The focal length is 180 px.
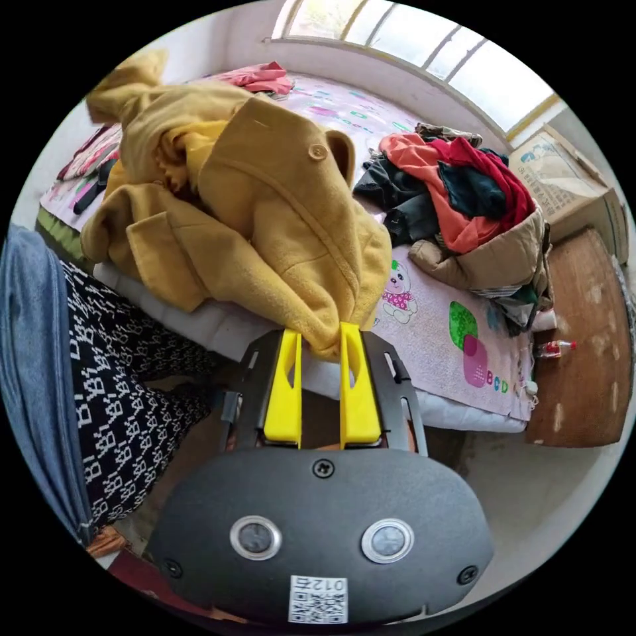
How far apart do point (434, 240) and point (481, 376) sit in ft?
1.335

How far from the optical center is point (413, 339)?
0.351 meters

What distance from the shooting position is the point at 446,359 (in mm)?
369

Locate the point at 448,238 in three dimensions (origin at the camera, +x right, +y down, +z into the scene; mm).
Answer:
(331, -216, 376)

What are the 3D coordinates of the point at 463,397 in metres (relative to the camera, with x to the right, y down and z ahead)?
(0.361, 0.185, 0.358)

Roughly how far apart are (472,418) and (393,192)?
647 millimetres

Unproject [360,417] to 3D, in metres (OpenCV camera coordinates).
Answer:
(0.016, 0.036, 0.065)

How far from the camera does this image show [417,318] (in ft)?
1.198

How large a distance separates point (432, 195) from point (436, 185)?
0.032 meters

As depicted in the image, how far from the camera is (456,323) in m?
0.402

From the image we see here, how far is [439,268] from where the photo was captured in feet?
1.249

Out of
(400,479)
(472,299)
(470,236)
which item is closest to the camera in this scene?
(400,479)

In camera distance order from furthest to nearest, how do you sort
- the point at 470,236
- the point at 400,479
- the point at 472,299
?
the point at 472,299
the point at 470,236
the point at 400,479

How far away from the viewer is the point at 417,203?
38.3 centimetres

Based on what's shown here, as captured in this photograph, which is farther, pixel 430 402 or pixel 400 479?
pixel 430 402

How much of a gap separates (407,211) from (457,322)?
308 millimetres

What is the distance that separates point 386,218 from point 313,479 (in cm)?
48.9

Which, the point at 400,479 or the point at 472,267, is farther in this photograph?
the point at 472,267

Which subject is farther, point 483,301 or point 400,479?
point 483,301

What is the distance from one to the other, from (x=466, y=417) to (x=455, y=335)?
0.737ft

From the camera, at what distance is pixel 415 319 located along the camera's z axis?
1.189 ft

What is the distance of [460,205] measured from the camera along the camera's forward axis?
344mm

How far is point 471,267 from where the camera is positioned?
37.0 cm
